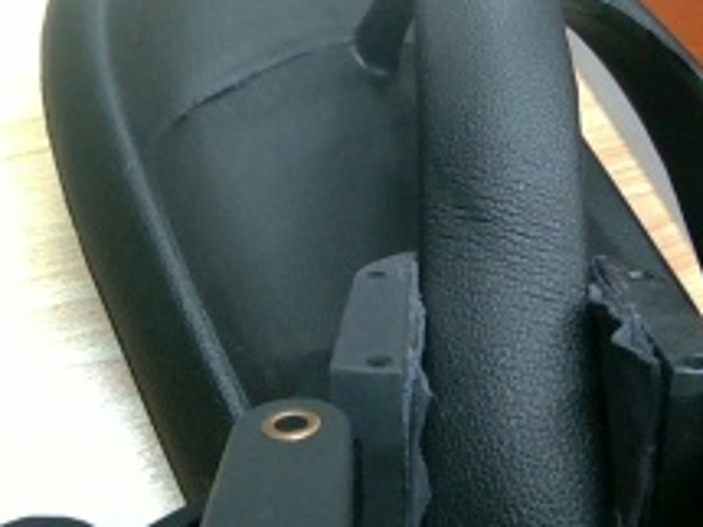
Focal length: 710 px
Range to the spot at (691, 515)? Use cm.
~7.4 centimeters

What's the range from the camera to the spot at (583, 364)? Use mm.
~92 millimeters

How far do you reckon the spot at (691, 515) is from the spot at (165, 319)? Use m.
~0.075 meters

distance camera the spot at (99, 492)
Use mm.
~132 millimeters

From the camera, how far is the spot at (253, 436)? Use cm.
~7.2 centimeters

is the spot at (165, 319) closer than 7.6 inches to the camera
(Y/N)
Y

